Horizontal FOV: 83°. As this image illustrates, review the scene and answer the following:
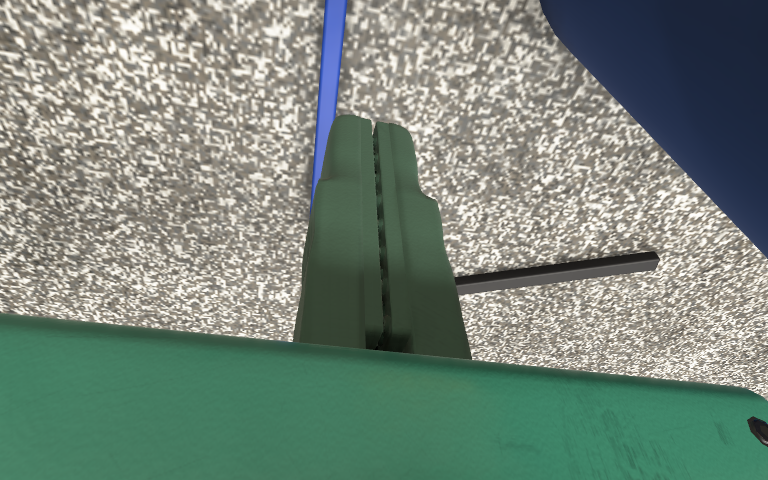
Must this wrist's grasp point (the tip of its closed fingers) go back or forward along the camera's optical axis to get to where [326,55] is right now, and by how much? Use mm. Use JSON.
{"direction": "forward", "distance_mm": 69}

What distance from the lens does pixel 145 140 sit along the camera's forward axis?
25.2 centimetres

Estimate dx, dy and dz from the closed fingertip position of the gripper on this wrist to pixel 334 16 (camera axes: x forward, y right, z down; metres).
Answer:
(0.057, -0.016, -0.064)

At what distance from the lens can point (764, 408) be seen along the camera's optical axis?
0.199 ft

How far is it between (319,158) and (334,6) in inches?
3.20

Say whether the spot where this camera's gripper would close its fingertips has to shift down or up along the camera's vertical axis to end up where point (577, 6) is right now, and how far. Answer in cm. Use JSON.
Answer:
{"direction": "up", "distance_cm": 4.8}

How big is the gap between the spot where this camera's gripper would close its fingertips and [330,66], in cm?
8.9

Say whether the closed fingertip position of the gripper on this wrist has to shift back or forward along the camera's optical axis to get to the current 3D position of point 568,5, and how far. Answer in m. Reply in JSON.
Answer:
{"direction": "forward", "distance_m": 0.029}

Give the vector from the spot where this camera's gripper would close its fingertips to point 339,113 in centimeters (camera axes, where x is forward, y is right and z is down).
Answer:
(10.5, -1.9, -3.3)

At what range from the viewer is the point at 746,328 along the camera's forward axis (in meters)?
0.423

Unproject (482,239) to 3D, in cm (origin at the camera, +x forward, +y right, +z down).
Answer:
(32.1, 7.3, 0.0)

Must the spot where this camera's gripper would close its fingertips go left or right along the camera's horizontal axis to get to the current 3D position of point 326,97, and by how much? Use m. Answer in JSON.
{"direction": "left", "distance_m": 0.023}

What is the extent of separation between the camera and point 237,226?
0.301m

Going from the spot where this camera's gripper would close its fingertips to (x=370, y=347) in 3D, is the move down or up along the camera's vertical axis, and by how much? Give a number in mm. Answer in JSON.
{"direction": "down", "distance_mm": 57}

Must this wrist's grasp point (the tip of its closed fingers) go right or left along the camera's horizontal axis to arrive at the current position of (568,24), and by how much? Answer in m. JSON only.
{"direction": "right", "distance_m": 0.083}

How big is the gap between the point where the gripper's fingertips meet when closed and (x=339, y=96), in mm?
108

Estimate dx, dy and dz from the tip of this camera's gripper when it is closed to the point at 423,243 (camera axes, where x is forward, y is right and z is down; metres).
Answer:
(-0.054, 0.014, 0.039)

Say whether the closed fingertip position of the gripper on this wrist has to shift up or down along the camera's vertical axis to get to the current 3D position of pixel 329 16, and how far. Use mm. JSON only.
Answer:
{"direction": "up", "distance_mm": 64}
